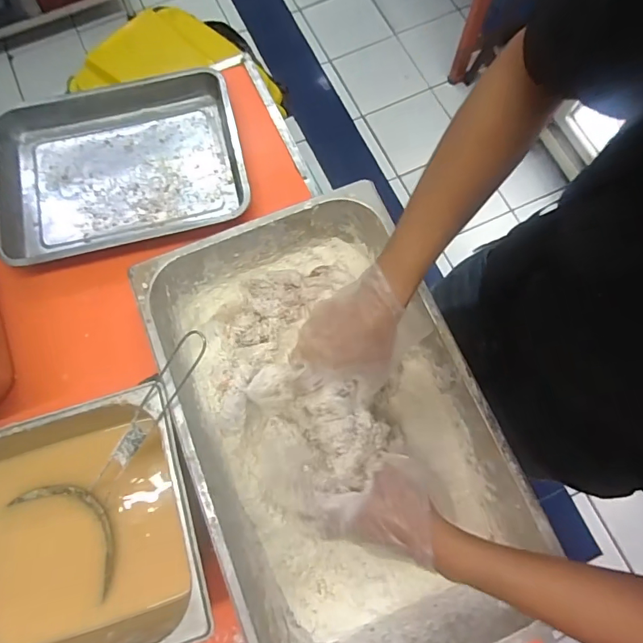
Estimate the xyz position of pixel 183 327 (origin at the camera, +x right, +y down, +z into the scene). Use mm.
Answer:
(-192, 8, 601)

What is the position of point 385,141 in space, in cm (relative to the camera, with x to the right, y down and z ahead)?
(26.0, -74.2, 180.3)

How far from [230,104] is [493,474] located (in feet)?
2.314

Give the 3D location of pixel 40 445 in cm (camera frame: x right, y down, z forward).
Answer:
(-37.5, 16.5, 57.2)

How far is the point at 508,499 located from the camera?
19.76 inches

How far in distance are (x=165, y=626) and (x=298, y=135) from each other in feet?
5.512

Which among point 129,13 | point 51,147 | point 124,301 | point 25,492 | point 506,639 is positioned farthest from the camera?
point 129,13

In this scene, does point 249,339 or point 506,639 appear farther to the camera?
point 249,339

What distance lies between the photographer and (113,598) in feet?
1.705

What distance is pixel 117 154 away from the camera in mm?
757

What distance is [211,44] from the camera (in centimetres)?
119.9

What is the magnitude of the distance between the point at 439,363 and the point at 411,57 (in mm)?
1760

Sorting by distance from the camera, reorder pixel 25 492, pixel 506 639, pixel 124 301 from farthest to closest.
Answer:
pixel 124 301 > pixel 25 492 > pixel 506 639

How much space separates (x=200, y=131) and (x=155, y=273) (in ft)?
1.188

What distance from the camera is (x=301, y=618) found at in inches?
22.21

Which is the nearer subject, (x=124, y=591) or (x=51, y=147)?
(x=124, y=591)

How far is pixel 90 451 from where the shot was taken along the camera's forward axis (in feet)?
1.849

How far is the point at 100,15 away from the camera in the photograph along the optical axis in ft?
6.301

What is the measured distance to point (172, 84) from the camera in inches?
29.34

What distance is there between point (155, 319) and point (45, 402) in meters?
0.280

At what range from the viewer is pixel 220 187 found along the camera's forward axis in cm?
72.7

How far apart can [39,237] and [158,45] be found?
76.1cm

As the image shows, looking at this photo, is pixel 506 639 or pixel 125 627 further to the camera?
pixel 125 627
